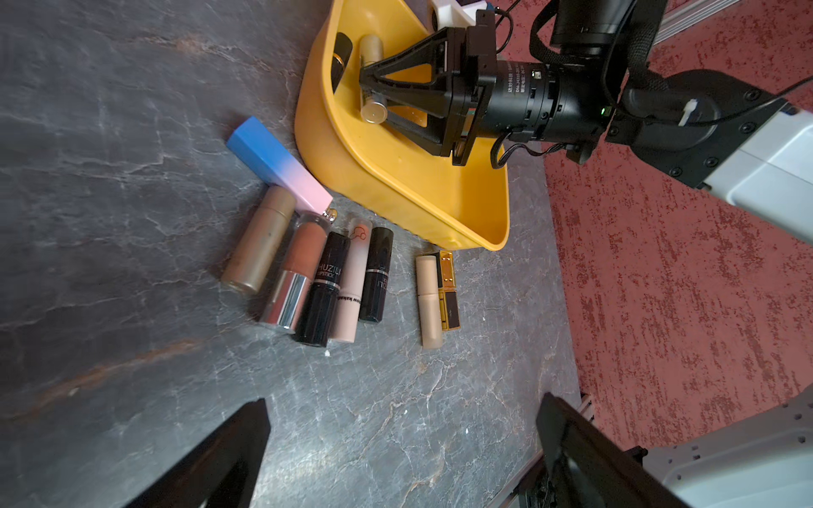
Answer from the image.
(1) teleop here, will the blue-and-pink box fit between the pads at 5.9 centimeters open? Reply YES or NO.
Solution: YES
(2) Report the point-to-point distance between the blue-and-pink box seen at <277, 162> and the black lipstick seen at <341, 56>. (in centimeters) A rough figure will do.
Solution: 12 centimeters
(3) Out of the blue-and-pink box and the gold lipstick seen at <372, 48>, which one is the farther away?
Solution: the gold lipstick
